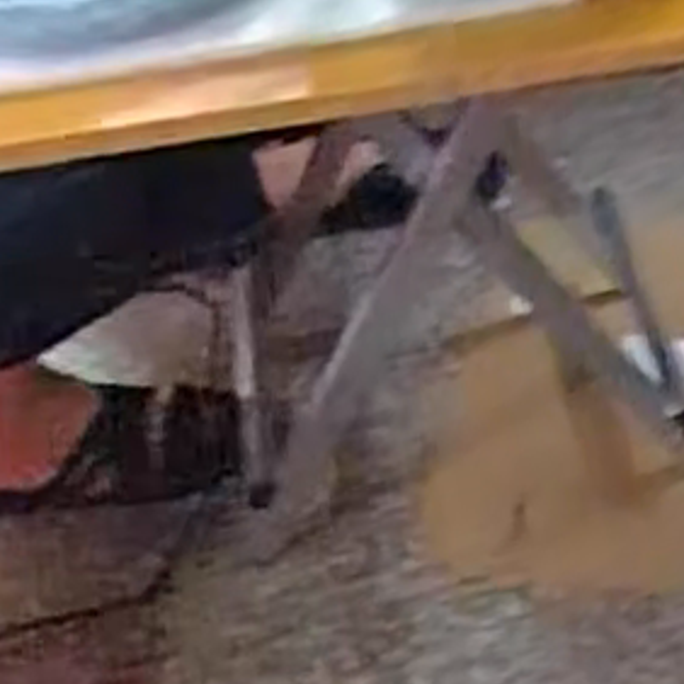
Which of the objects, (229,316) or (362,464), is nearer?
(362,464)

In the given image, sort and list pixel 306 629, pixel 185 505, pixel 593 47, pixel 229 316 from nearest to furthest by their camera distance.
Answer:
1. pixel 593 47
2. pixel 306 629
3. pixel 185 505
4. pixel 229 316

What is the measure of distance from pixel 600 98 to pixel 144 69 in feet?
2.724

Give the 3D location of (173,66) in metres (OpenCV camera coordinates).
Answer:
(-0.087, -0.143, 0.829)

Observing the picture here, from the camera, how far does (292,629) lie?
120.0 centimetres

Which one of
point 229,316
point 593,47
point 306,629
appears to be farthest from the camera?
point 229,316

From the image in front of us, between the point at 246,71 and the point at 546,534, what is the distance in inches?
23.53

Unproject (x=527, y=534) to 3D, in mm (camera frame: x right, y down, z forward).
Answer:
(153, 159, 1294)

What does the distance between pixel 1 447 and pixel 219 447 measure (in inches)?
7.79

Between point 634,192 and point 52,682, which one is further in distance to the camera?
point 634,192

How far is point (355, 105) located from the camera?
0.805m

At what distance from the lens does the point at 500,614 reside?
117.9 centimetres

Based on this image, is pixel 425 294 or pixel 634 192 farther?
pixel 634 192

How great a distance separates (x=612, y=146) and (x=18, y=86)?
2.976 ft

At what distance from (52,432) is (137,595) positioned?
0.677 ft

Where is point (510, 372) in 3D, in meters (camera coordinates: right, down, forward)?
(0.152, 0.027, 1.419)

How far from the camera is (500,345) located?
1.467 meters

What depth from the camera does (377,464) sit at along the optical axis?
130.9 centimetres

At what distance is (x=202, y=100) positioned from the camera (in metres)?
0.814

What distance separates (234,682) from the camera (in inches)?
46.39

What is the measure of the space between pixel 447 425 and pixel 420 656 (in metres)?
0.277

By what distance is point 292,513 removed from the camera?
1.296 meters

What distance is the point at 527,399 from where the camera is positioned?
54.71 inches
